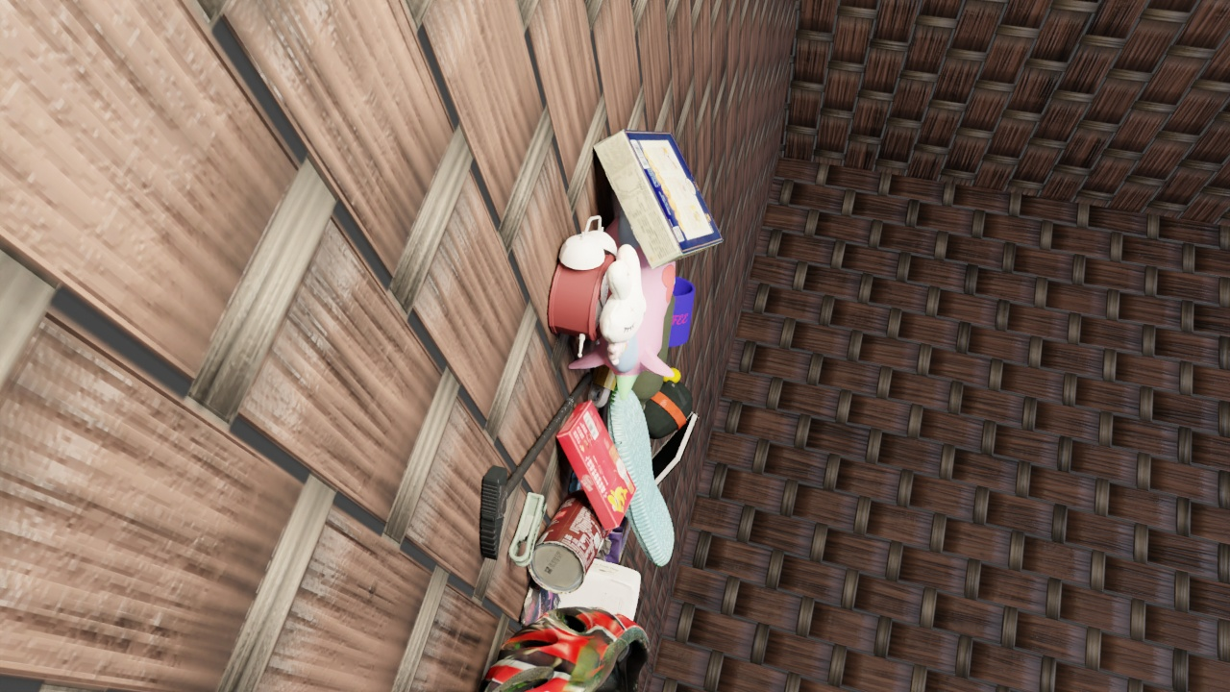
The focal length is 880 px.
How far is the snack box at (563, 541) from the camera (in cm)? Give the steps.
Endpoints: (586, 497), (536, 585)
Physical size ≈ 12.0 cm
Size in the image = √((586 − 536)² + (585 − 497)²) = 101 px
Depth = focal length × physical size / size in the image = 880 × 12.0 / 101 = 104.6 cm
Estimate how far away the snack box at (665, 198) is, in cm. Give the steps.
Endpoints: (623, 130), (686, 256)
Physical size ≈ 15.5 cm
Size in the image = √((686 − 623)² + (256 − 130)²) = 141 px
Depth = focal length × physical size / size in the image = 880 × 15.5 / 141 = 96.7 cm
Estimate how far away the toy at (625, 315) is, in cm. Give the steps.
Endpoints: (624, 242), (624, 393)
Physical size ≈ 17.4 cm
Size in the image = 393 − 242 = 151 px
Depth = focal length × physical size / size in the image = 880 × 17.4 / 151 = 101.4 cm
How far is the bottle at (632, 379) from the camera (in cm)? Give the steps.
Endpoints: (674, 306), (615, 391)
Physical size ≈ 14.6 cm
Size in the image = √((674 − 615)² + (391 − 306)²) = 103 px
Depth = focal length × physical size / size in the image = 880 × 14.6 / 103 = 124.7 cm
